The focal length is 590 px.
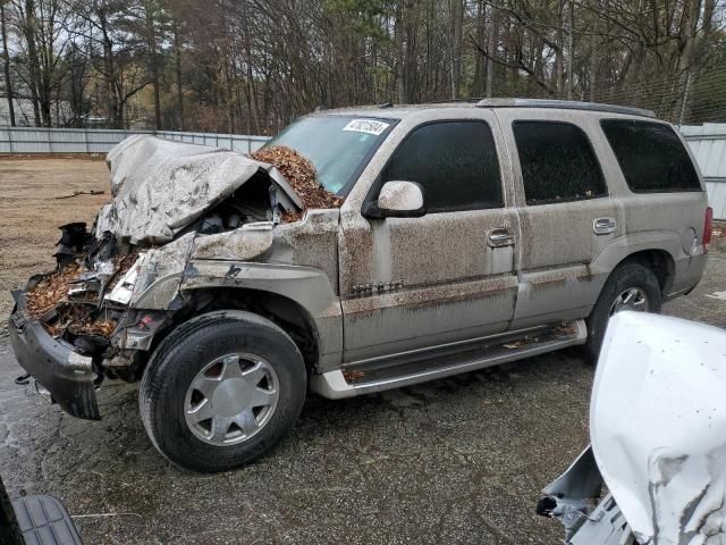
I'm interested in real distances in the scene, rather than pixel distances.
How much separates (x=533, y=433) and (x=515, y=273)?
1.01m

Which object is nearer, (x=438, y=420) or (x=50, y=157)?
(x=438, y=420)

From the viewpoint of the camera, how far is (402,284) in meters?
3.44

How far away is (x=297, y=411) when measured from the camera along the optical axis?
10.6ft

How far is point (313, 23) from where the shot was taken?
51.1 ft

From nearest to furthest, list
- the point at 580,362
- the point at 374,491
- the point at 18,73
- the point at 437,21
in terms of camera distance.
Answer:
the point at 374,491
the point at 580,362
the point at 437,21
the point at 18,73

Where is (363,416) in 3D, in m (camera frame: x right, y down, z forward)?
(0.00, 0.91, 3.73)

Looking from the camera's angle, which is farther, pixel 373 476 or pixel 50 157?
pixel 50 157

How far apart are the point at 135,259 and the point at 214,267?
0.49 meters

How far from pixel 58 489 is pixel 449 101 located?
350cm

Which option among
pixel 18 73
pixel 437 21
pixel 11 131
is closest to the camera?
pixel 437 21

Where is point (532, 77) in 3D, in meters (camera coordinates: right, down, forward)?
(4.66, -5.35, 16.16)

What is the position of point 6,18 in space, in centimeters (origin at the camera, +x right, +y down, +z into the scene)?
(-2094, -1488, 3450)

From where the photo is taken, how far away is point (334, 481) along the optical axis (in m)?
3.05

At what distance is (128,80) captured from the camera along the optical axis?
135 feet

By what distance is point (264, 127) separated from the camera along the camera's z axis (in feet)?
81.8

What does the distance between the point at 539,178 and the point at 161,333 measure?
8.47 feet

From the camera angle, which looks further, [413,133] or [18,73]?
[18,73]

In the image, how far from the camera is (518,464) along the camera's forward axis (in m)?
3.24

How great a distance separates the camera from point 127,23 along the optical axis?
36156mm

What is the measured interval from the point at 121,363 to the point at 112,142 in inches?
1396

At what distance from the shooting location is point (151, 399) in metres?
2.81

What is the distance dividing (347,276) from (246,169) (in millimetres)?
790
